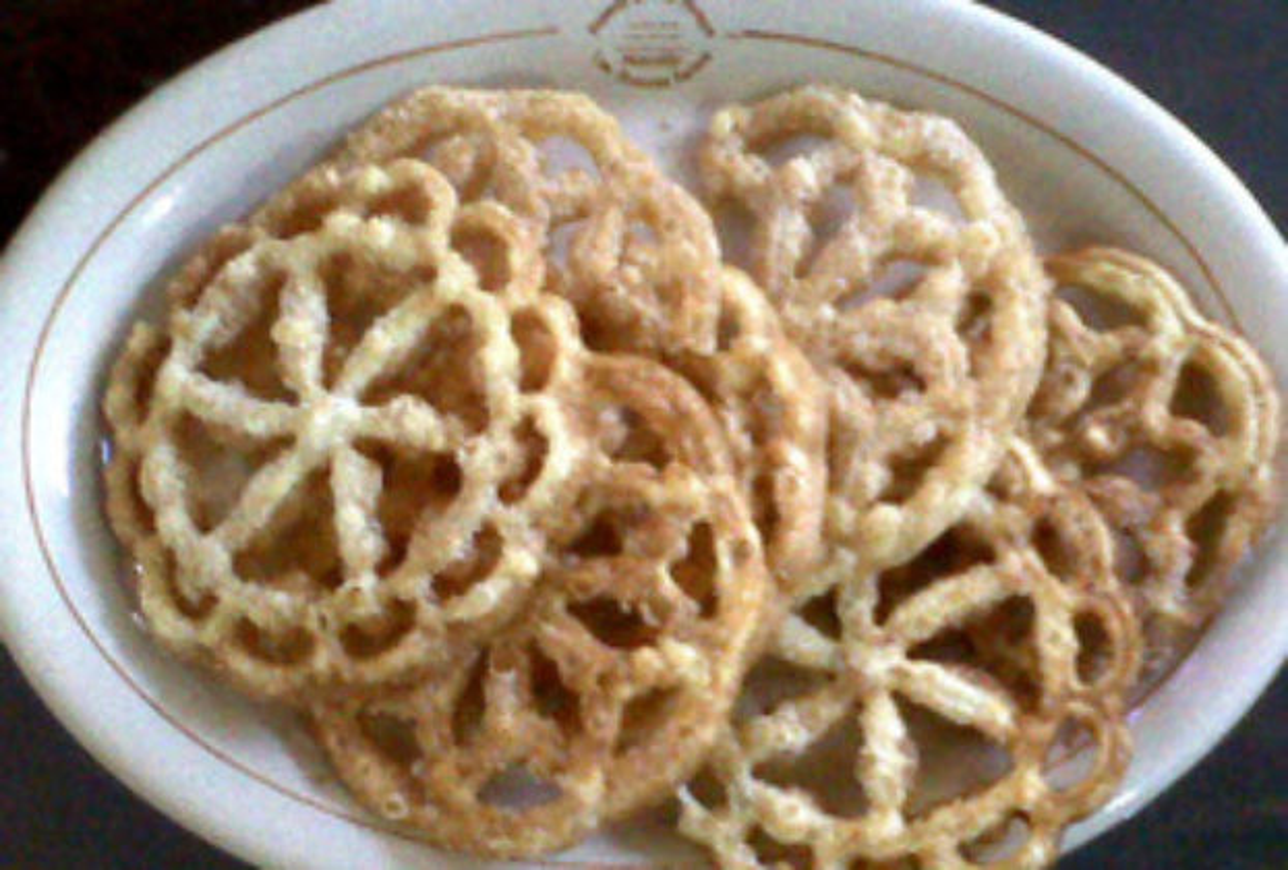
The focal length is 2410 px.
What's the 3D distance the golden brown fried cookie located at (887, 301) to the pale fried cookie located at (340, 436)?
[A] 28 centimeters
[B] 16 centimeters
[C] 9 centimeters
=> C
How far is the pale fried cookie located at (340, 436) from me, looking through this camera?
[A] 77 centimeters
[B] 160 centimeters
[C] 37 centimeters
=> C
How far away does the spot at (566, 574) sit from the point where this was shot?
[A] 36 centimeters
[B] 63 centimeters
=> A
What's the depth to the golden brown fried cookie located at (887, 301)?
[A] 53 centimeters
[B] 38 centimeters
[C] 26 centimeters
=> B
Give me the depth of the spot at (1270, 262).
[A] 75 centimeters
[B] 39 centimeters
=> B
depth of the spot at (274, 715)
[A] 59 centimeters
[B] 39 centimeters
[C] 26 centimeters
=> B
